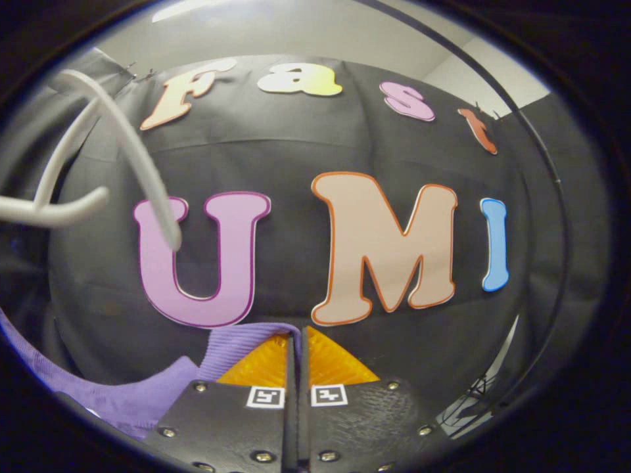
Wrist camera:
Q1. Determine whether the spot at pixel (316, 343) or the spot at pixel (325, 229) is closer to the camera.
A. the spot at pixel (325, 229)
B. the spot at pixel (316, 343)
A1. B. the spot at pixel (316, 343)

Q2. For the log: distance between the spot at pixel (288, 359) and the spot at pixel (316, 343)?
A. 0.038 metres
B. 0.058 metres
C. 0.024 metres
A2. C. 0.024 metres

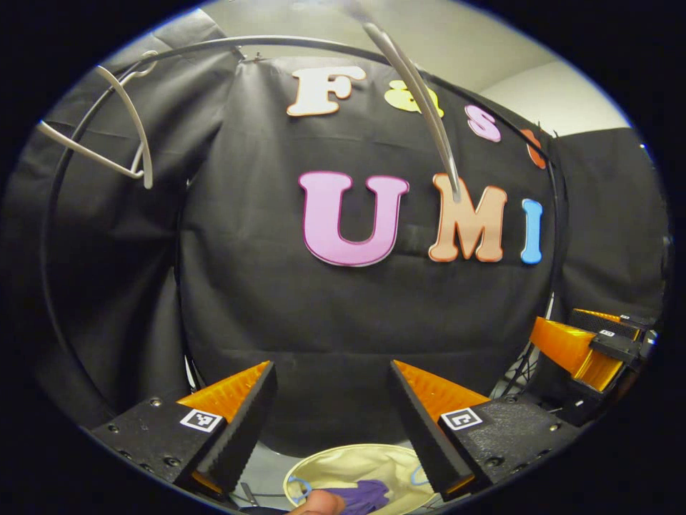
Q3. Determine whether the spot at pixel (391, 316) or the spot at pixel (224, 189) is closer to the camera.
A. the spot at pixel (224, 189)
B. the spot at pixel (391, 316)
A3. A. the spot at pixel (224, 189)

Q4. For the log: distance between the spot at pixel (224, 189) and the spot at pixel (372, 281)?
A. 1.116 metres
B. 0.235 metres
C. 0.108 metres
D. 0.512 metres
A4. D. 0.512 metres

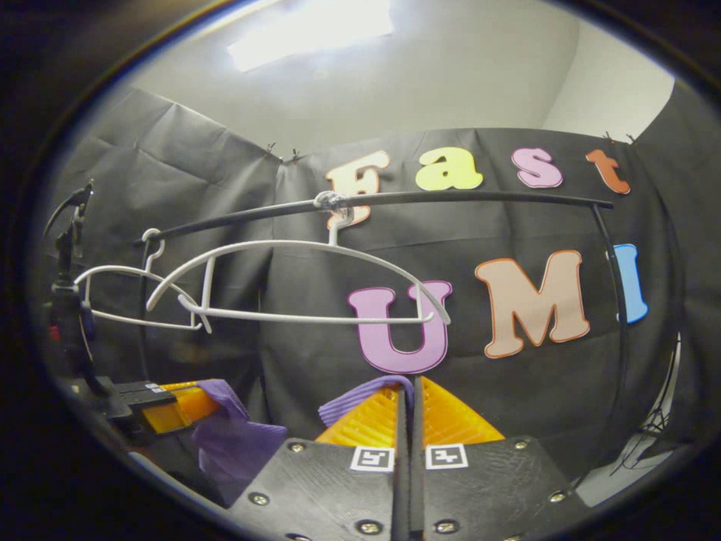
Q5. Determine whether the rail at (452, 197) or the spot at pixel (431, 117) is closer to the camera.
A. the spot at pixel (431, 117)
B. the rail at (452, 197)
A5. B. the rail at (452, 197)

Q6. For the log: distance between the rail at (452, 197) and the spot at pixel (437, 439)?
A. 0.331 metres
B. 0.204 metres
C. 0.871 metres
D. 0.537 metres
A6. A. 0.331 metres

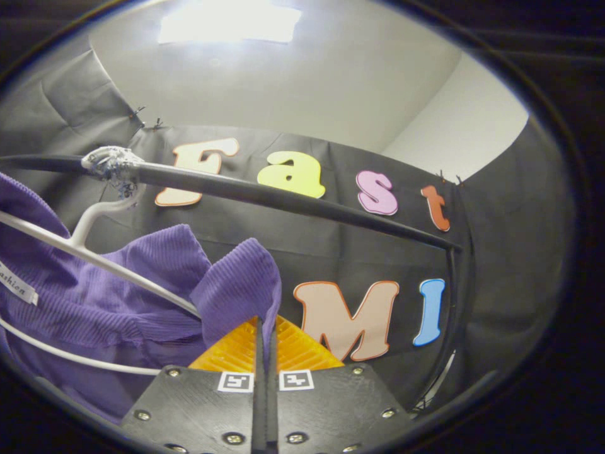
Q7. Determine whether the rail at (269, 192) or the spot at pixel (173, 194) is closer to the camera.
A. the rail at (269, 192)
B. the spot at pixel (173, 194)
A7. A. the rail at (269, 192)

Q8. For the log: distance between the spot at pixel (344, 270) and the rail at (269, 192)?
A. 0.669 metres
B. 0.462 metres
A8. B. 0.462 metres

